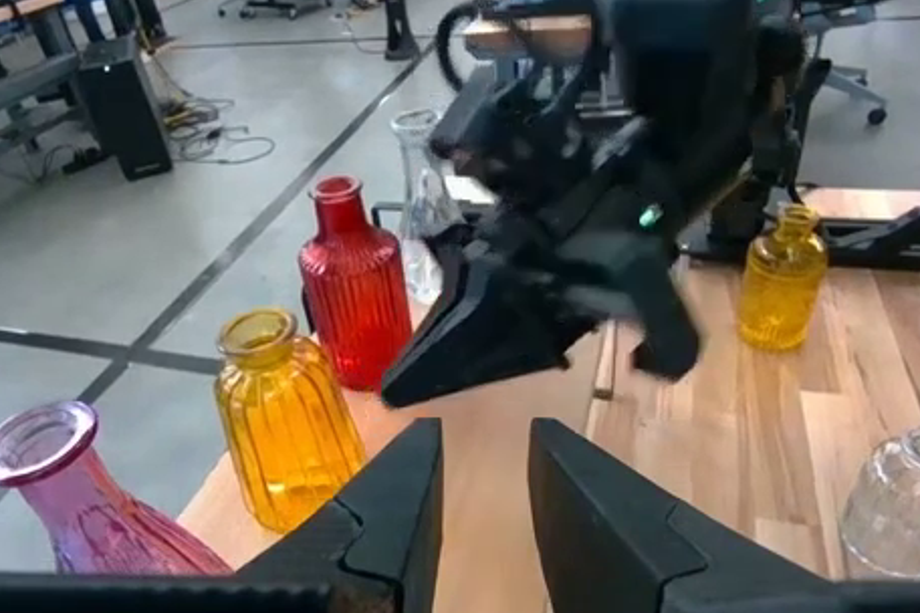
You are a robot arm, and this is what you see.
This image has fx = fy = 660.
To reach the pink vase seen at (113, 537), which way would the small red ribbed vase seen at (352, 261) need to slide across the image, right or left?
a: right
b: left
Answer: b
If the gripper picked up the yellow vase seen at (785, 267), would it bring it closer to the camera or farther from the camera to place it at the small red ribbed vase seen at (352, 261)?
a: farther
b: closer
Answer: b
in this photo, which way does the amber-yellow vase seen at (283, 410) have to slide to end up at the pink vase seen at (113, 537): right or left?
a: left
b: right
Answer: a
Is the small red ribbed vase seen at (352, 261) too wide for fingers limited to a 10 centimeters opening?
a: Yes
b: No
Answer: b
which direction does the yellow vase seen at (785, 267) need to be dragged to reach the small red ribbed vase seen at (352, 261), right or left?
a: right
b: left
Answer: b
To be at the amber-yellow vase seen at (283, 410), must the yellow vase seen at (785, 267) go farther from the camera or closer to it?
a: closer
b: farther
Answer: a
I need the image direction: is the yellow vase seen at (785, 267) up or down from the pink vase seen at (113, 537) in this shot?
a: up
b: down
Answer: a
